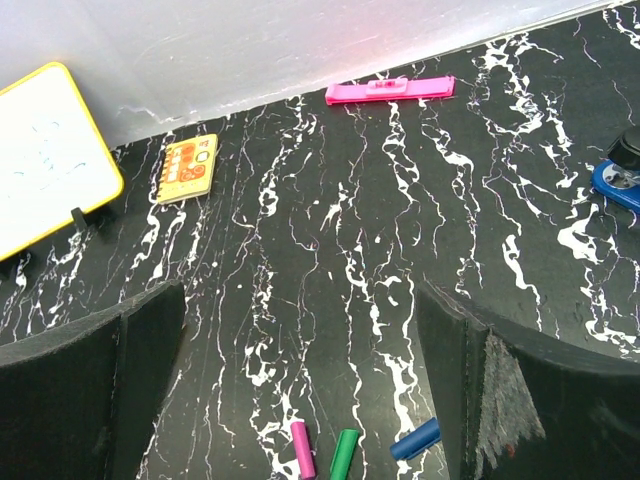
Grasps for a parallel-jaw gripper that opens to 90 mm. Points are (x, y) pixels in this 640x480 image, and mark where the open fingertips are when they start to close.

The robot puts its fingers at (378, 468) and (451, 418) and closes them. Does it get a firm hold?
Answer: Yes

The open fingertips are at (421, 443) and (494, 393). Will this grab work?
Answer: No

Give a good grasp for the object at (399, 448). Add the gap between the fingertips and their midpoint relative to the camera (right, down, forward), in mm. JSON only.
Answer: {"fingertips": [[371, 476], [458, 409]], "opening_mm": 83, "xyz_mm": [71, 150, 295]}

